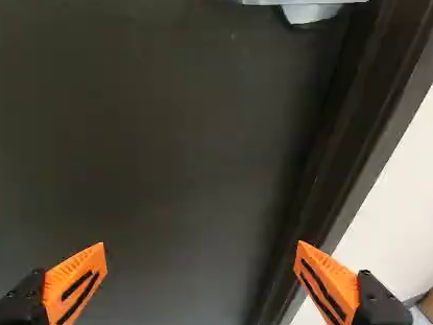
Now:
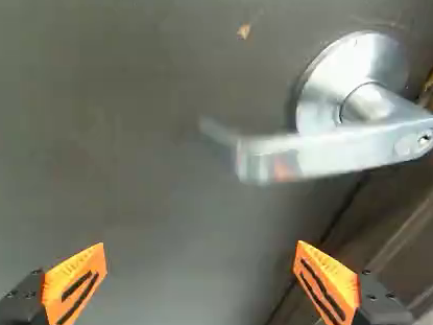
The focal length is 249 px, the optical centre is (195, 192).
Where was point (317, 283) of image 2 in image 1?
on the gripper
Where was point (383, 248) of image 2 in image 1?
[350, 94]
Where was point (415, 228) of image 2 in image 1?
[368, 68]
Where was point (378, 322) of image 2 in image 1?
on the gripper
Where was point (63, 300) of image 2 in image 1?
on the gripper
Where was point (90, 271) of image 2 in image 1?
on the gripper
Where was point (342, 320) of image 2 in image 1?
on the gripper
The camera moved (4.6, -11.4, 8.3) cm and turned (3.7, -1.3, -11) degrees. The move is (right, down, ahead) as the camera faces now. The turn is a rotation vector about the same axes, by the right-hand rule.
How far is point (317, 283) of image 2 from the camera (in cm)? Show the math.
Same point in image 1: it moves with the camera, so can't triangulate
Depth: about 15.0 cm
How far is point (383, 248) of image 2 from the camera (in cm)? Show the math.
Same point in image 1: (350, 94)
Lens distortion: small
With the camera's turn undone = (350, 94) rotated by (-3.7, 1.3, 11) degrees = (369, 142)
Parallax in y = 142 - 248 = -106 px
Pixels from centre = 142 - 192 = -50 px
Depth = (focal length * move down - pixels from centre * move ahead) / parallax = (249 * (-11.4) - (-50) * 8.3) / (-106) = (-2838.6 - (-415)) / (-106) = -2423.6 / (-106) = 22.9 cm
